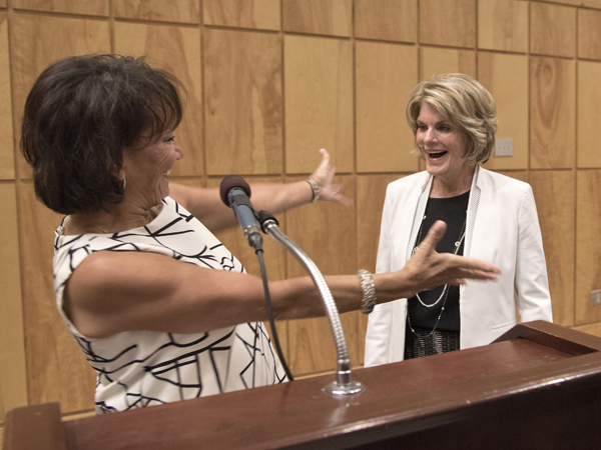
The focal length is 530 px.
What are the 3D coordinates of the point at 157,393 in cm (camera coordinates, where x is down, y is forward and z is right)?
(34, 108, -29)

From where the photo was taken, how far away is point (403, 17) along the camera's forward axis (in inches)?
149

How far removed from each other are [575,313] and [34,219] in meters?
4.21

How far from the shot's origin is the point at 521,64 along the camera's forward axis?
4.23 metres

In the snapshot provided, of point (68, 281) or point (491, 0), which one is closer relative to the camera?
point (68, 281)

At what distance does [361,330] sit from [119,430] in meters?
3.10

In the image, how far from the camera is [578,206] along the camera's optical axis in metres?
4.51

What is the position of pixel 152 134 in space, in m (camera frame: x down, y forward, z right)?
(-0.19, 1.14, -0.32)

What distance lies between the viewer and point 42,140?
1074 millimetres

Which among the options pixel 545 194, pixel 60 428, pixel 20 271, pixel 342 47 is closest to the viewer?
pixel 60 428

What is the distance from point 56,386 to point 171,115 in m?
2.46

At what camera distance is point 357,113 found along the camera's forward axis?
371cm

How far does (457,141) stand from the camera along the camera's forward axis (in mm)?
2129

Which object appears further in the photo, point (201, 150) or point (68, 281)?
point (201, 150)

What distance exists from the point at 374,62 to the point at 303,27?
576mm

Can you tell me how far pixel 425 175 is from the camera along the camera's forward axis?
7.43ft

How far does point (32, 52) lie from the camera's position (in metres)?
2.86

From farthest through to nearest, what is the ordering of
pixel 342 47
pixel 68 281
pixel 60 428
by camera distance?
pixel 342 47 > pixel 68 281 > pixel 60 428

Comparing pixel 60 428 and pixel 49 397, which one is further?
pixel 49 397

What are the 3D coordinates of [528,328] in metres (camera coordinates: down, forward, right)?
(0.23, 1.20, 0.51)

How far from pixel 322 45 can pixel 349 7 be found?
333 mm

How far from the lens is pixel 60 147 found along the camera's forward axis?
1.06 meters

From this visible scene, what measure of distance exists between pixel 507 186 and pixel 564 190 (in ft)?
9.04
